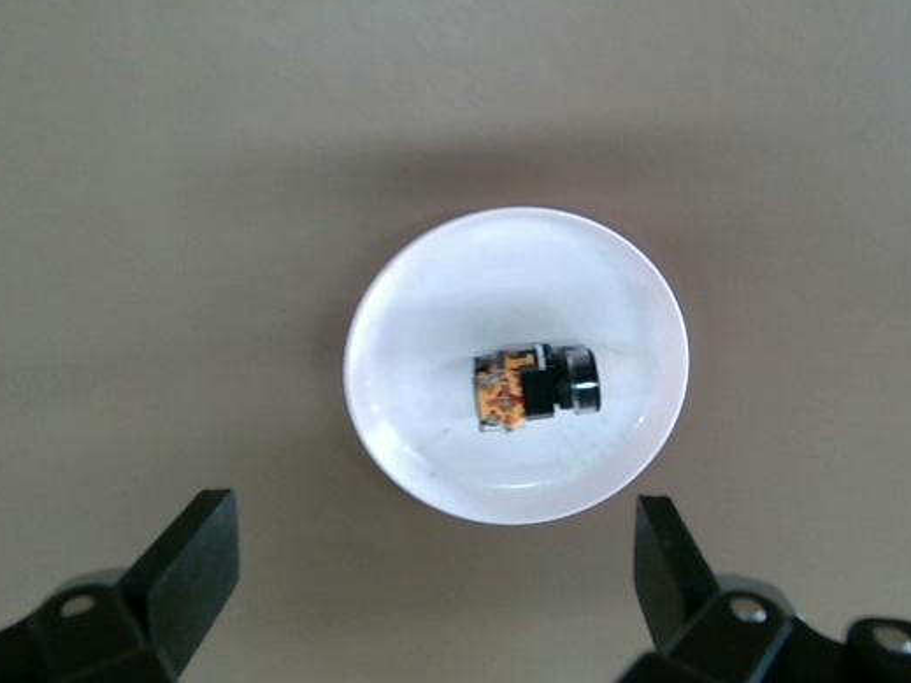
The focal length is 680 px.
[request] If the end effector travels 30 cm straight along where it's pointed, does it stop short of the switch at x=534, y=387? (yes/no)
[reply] no
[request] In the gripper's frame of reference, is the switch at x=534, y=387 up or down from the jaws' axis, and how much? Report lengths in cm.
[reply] 2.6 down
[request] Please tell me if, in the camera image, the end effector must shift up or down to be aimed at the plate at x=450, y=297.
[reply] up
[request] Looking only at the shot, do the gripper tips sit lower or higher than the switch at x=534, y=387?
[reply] lower
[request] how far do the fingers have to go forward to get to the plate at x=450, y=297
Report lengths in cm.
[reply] 20.9
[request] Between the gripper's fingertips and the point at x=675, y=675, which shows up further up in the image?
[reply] the gripper's fingertips
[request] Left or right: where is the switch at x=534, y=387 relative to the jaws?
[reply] right
